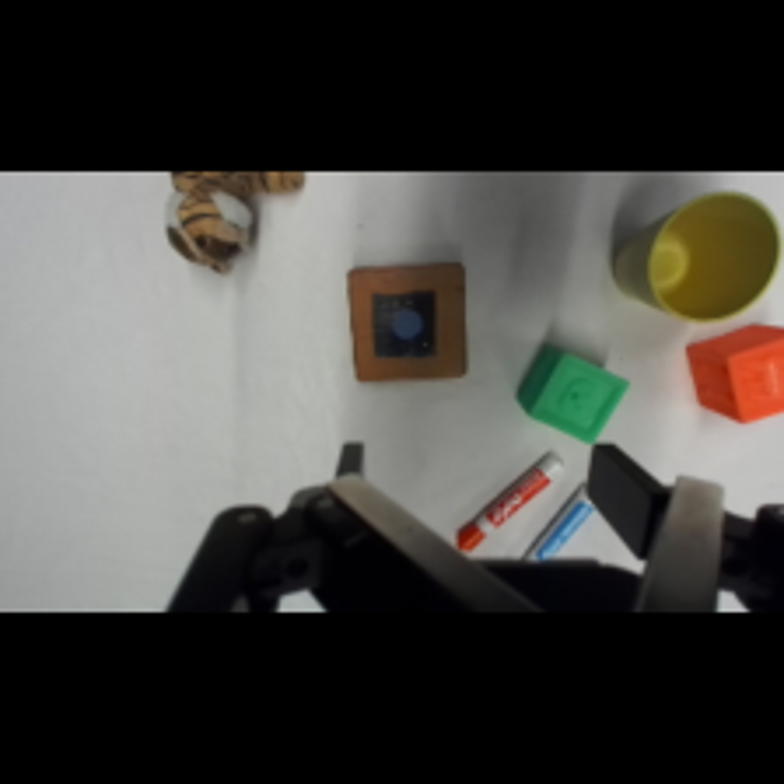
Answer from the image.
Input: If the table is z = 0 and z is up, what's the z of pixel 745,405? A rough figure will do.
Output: 5 centimeters
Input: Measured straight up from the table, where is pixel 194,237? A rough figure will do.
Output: 5 centimeters
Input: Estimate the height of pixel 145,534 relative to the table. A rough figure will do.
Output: 0 centimeters
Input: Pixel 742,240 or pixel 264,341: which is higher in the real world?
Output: pixel 742,240
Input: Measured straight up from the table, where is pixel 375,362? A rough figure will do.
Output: 4 centimeters
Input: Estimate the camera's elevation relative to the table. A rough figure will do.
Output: 37 centimeters
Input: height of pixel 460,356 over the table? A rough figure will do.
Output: 4 centimeters
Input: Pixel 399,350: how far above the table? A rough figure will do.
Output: 4 centimeters
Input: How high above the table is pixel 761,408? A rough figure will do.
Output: 5 centimeters
